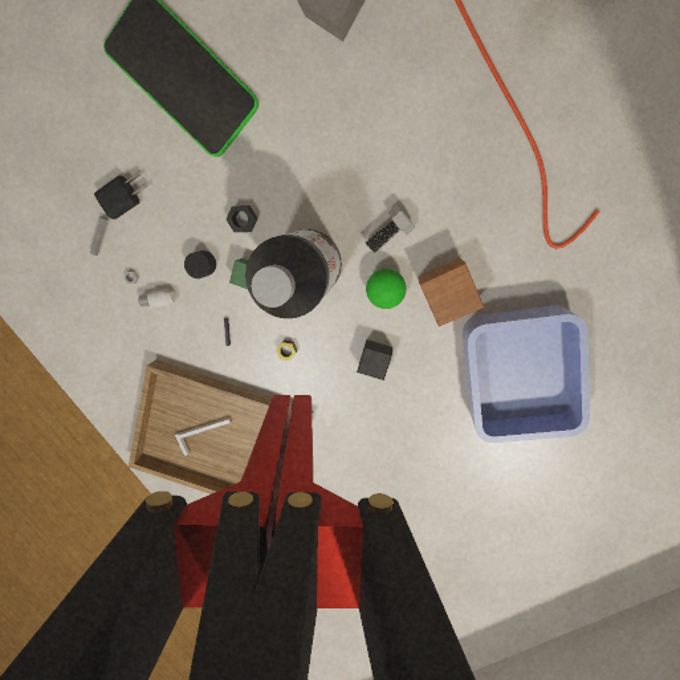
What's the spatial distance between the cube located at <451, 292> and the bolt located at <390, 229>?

8.4 cm

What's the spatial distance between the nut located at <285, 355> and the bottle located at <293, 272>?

17.2 cm

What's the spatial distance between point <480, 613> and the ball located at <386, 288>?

42.6 cm

